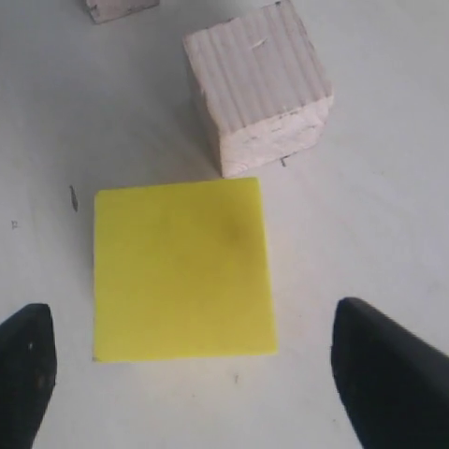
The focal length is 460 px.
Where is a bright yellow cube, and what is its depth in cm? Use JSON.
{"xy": [182, 285], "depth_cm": 15.4}
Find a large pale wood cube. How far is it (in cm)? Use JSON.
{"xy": [259, 83], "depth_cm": 18.8}
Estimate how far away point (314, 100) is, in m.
0.18
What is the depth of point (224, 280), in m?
0.15
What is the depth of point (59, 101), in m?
0.26
